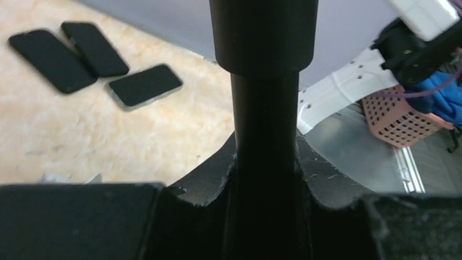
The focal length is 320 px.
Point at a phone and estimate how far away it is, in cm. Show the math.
Pixel: (36, 43)
Edge pixels: (24, 32), (83, 87)
Size in pixels = √((83 − 24)² + (87 − 32)²) = 81 px
Actual size ≈ 15.1 cm
Depth = focal length × actual size ÷ size in pixels = 320 × 15.1 ÷ 81 = 59.7 cm
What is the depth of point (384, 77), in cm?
50.4
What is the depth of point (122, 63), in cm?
64.6
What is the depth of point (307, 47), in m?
0.088
